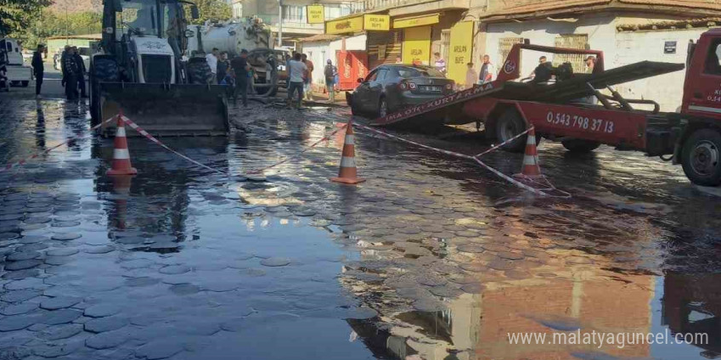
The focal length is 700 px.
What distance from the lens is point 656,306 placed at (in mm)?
5061

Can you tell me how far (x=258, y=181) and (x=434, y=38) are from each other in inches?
940

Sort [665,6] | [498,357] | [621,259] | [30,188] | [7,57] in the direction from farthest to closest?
[7,57] → [665,6] → [30,188] → [621,259] → [498,357]

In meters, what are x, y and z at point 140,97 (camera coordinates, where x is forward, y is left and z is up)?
(13.86, 4.38, 1.65)

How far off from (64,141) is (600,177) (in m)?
9.85

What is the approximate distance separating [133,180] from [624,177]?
25.8ft

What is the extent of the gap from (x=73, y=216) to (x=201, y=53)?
14466 millimetres

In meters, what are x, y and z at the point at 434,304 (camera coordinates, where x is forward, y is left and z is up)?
(4.93, -0.52, -0.88)

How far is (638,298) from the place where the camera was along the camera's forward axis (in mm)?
5221

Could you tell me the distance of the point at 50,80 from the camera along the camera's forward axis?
47.8 m

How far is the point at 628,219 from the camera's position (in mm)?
8180

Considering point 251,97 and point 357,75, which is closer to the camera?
point 251,97

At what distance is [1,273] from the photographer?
213 inches

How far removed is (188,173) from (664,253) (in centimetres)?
654

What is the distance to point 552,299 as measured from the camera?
5.13 metres

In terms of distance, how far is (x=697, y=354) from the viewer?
4.16 metres

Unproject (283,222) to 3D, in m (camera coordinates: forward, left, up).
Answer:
(7.36, 0.82, -0.45)

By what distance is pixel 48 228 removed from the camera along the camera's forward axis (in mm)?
6832

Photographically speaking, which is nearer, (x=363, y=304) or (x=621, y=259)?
(x=363, y=304)

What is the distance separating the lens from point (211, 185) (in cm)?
935

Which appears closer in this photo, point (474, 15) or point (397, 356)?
point (397, 356)

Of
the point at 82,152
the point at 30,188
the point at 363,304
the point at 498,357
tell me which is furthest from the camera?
the point at 82,152

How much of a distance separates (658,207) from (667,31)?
12.8 meters
